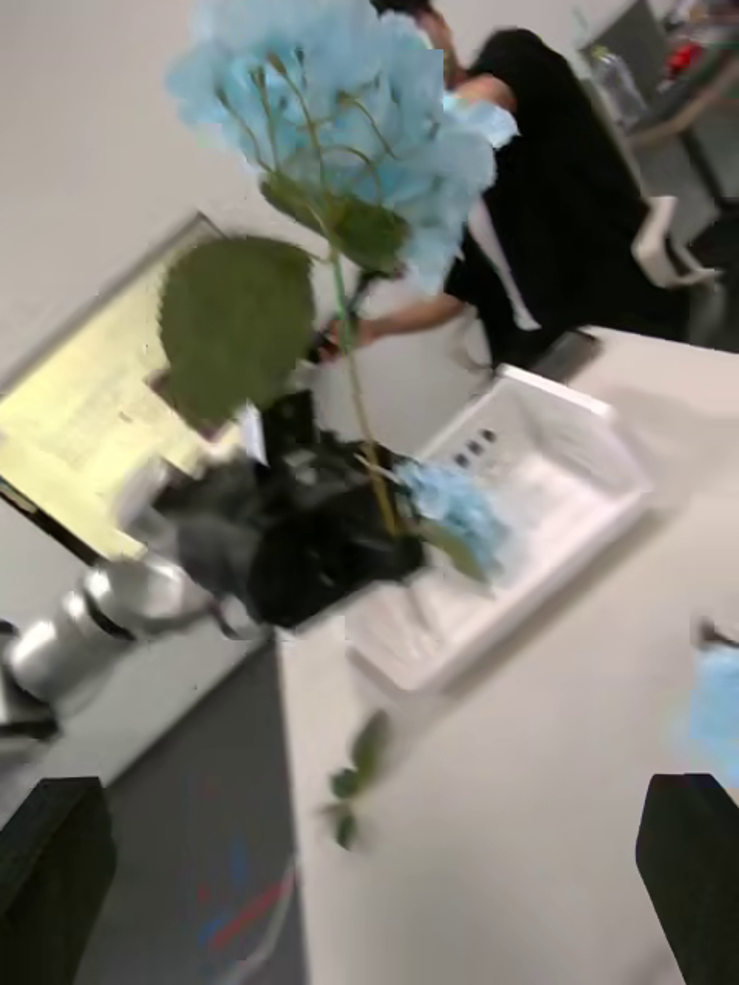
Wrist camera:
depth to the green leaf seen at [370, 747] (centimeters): 66.3
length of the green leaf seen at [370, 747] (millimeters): 83
